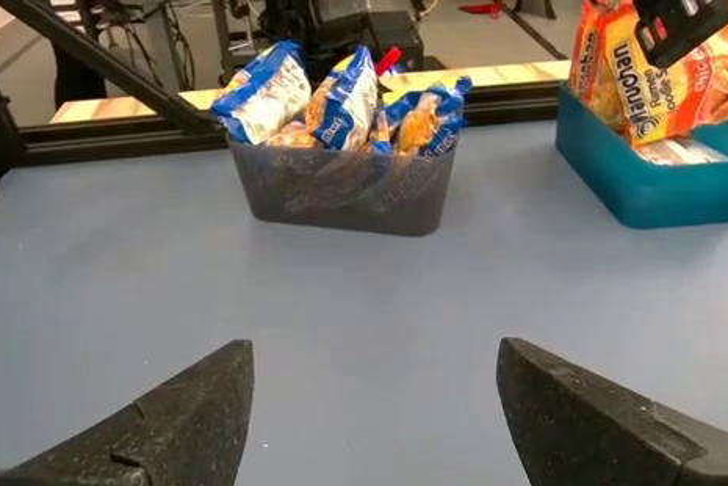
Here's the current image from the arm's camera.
The estimate for the length of the dark grey plastic bin located at <313, 187> is 17.3 centimetres.
